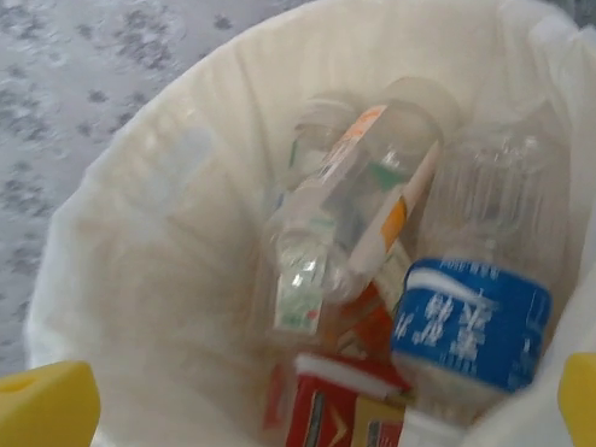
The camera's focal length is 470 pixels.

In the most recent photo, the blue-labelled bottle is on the right.
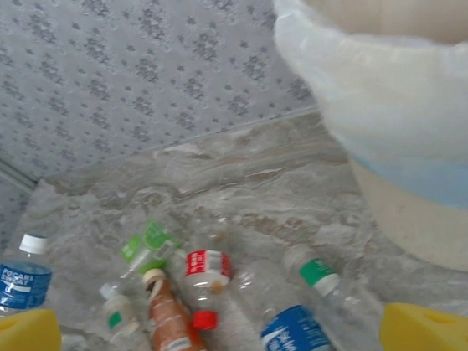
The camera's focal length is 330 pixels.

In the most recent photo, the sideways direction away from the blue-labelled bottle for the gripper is right.
